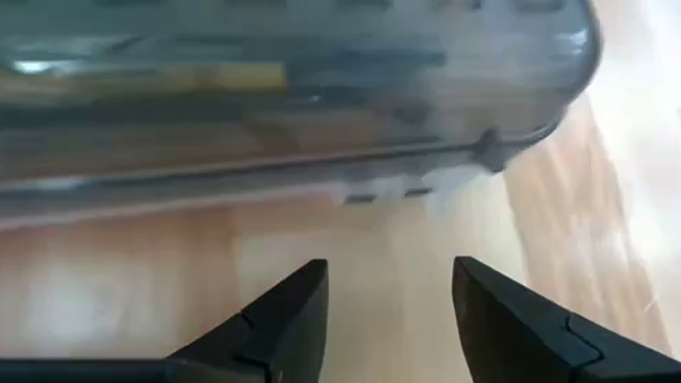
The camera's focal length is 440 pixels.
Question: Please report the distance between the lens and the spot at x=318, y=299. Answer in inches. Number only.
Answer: 3.4

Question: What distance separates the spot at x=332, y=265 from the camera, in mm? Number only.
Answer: 122

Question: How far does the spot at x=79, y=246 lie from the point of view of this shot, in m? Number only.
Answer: 0.108

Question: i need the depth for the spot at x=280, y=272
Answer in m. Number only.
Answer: 0.118

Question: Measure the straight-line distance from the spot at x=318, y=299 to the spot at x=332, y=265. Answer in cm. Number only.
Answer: 3.4

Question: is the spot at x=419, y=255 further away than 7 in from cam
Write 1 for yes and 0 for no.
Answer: 0

